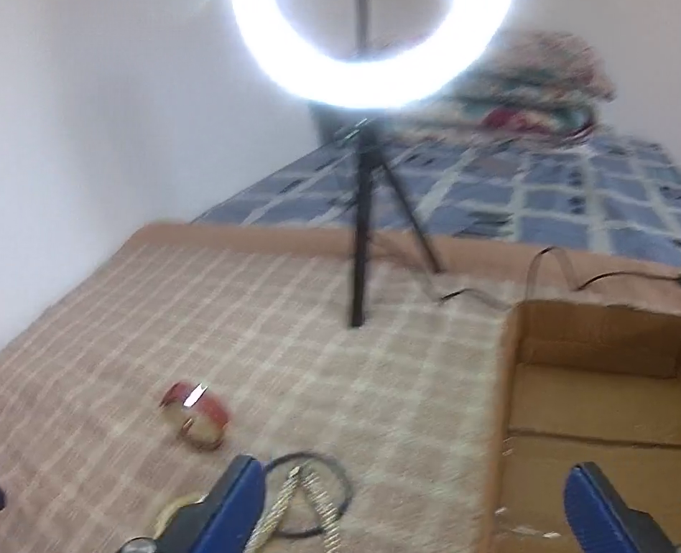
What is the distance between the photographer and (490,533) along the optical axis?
22.0 cm

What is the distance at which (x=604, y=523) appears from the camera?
6.9 centimetres

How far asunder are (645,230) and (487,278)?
34.6 centimetres

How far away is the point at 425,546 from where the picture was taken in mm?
226

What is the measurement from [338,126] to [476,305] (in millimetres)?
973

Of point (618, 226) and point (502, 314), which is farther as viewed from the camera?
point (618, 226)

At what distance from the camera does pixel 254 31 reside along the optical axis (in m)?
0.390

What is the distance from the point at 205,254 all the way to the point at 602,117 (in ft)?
4.521

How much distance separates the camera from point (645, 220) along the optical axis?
2.088 feet

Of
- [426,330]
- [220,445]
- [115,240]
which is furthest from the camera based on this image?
[115,240]

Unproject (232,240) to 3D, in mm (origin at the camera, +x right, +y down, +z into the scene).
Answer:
(-168, -59, 674)

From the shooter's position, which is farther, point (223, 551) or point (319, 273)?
point (319, 273)

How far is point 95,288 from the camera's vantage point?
617 mm

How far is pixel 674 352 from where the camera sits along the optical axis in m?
0.287

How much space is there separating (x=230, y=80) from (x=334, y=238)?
1.778 feet

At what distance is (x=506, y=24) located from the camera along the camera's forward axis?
1.294 meters

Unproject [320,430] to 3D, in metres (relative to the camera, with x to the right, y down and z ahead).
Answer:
(-0.017, 0.117, 0.325)

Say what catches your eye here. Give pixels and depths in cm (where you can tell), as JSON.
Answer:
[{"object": "cardboard box", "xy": [616, 466]}, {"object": "black tripod", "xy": [361, 243], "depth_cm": 44.4}, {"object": "rope necklace", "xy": [293, 552]}]
